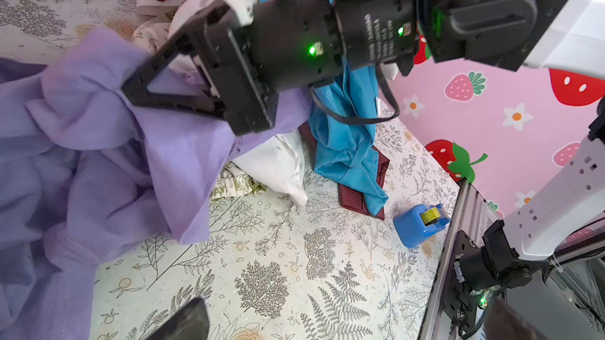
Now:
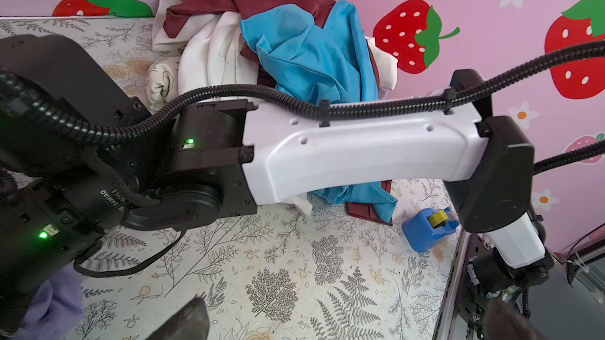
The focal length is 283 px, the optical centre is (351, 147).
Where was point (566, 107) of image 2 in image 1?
[561, 112]
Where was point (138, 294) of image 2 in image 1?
[118, 286]
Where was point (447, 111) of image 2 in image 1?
moved
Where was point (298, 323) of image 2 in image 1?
[288, 319]
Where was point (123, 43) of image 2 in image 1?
[103, 1]
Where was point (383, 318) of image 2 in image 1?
[372, 314]
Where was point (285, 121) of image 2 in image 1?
moved
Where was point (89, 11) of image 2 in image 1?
out of view
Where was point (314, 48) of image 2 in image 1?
hidden
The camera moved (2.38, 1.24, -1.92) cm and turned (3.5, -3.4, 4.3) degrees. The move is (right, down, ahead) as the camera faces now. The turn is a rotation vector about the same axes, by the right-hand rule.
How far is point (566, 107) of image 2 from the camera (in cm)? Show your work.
Match in image 1: (561, 112)
Lens distortion: small
Without the rotation = (561, 112) rotated by (-3.5, 3.4, -4.3) degrees = (584, 111)
Parallax in x = 584 - 566 = 18 px
Pixels from centre = 584 - 351 = 233 px
Depth = (focal length * move right - pixels from centre * move ahead) / parallax = (283 * 2.38 - 233 * (-1.92)) / 18 = (673.54 - (-447.36)) / 18 = 1120.9 / 18 = 62.3 cm
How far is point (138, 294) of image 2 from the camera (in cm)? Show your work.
Match in image 1: (118, 286)
Lens distortion: small, but non-square pixels can throw off triangulation
Depth: about 27.4 cm
